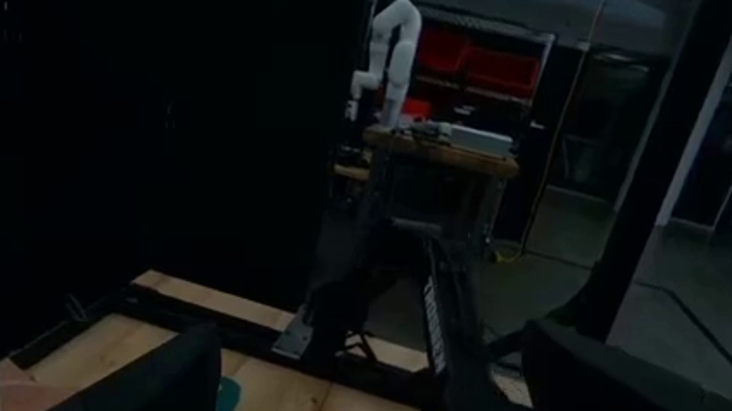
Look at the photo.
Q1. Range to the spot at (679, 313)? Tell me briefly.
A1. Seen from the camera, the spot at (679, 313) lies at a depth of 4193 millimeters.

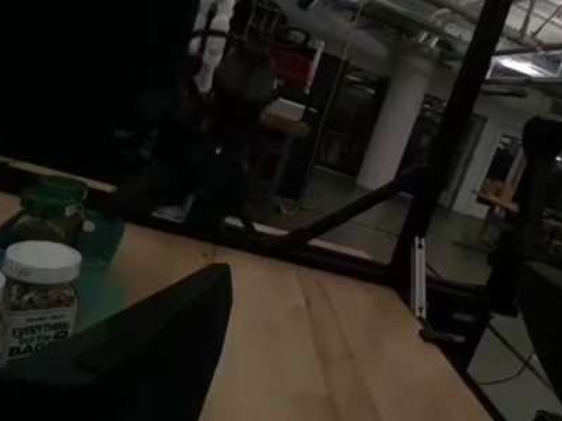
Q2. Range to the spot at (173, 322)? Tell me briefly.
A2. Seen from the camera, the spot at (173, 322) lies at a depth of 79 millimeters.

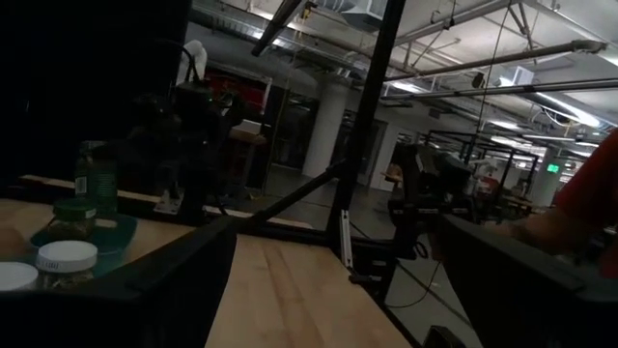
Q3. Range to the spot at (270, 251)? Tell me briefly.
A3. Seen from the camera, the spot at (270, 251) lies at a depth of 709 millimeters.

